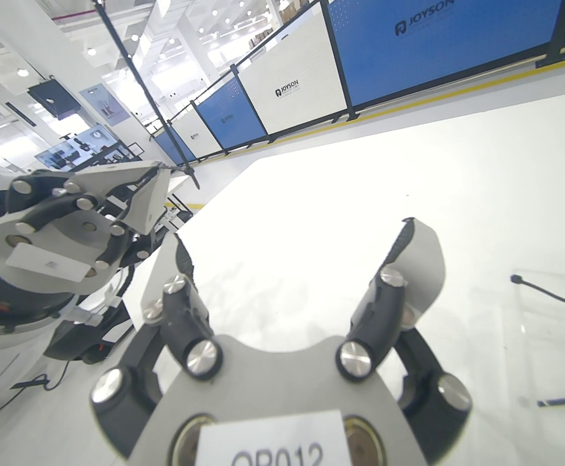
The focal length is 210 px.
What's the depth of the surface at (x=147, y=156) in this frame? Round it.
Roughly 476 cm.

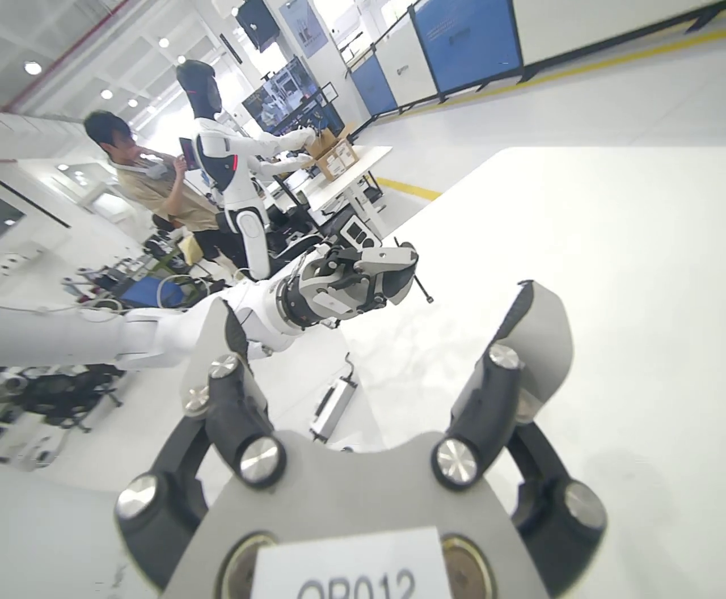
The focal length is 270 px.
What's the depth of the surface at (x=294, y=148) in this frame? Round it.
Roughly 151 cm.

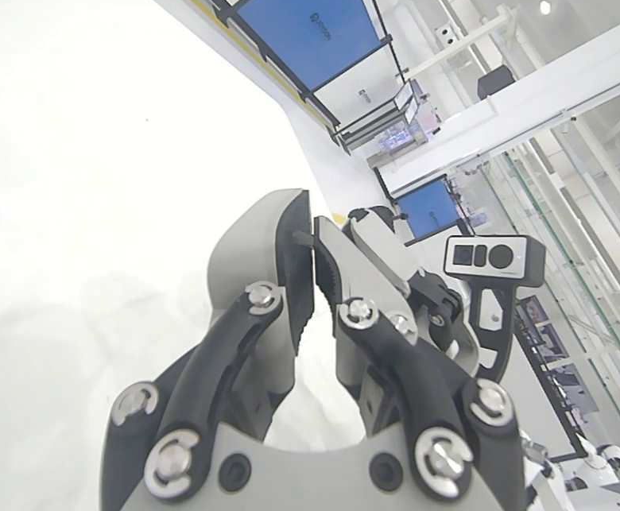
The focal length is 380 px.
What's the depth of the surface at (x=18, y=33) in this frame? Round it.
Roughly 23 cm.

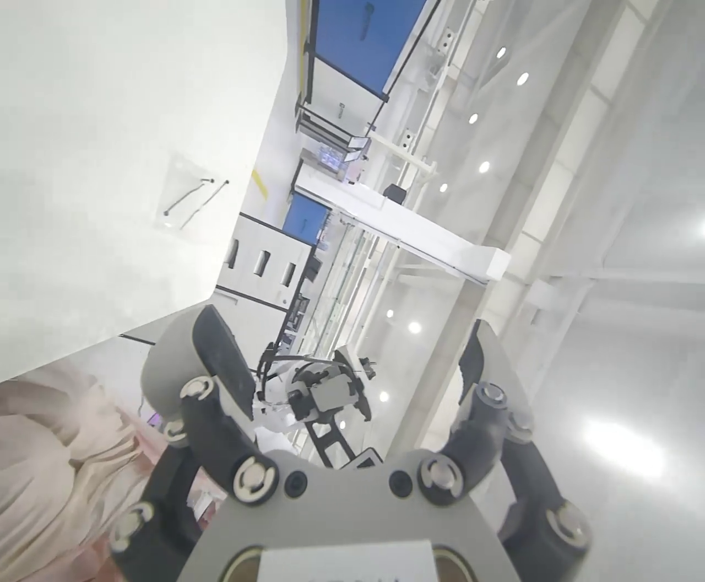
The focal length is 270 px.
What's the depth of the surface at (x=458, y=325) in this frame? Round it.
Roughly 402 cm.

